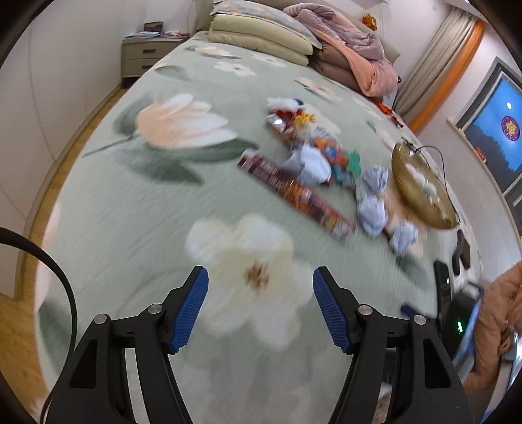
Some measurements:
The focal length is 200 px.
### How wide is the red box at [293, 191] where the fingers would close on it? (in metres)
0.029

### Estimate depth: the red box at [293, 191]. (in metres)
0.243

